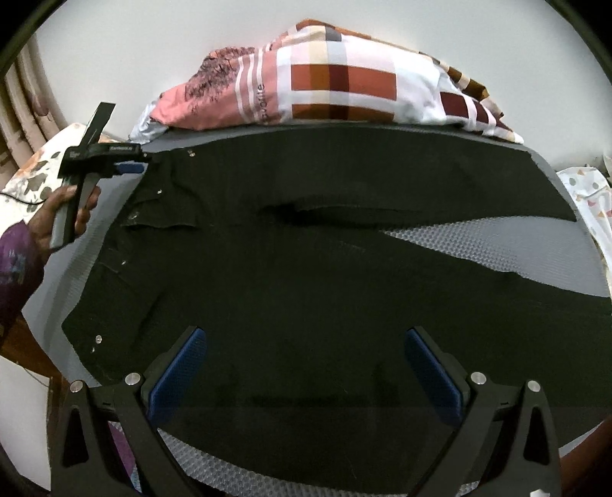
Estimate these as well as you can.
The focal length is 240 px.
**Question:** which of point (425, 409) and the grey textured mat seen at (478, 245) does the camera see from farther away
**Answer:** grey textured mat seen at (478, 245)

**Question:** Is distance camera to point (231, 370) smaller than 6.4 cm? Yes or no?
**Answer:** no

**Question:** Say whether point (184, 311) sits closer to the lens than point (330, 93) does. Yes or no?
**Answer:** yes

**Question:** What's the depth to point (156, 383)? I need it in cm.
**Answer:** 6.1

**Question:** What distance is point (165, 368) from the camera at? I need it in cm.
**Answer:** 7.1

